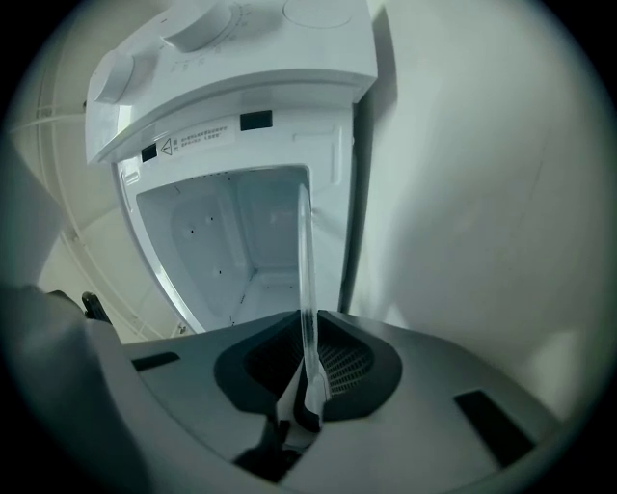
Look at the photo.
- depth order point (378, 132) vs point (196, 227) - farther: point (196, 227)
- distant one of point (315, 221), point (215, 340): point (315, 221)
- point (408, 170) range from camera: 6.8 cm
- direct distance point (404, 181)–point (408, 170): 0.7 cm
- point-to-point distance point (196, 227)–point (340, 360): 27.8 cm
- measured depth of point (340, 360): 7.7 cm
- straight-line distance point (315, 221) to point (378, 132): 8.3 cm
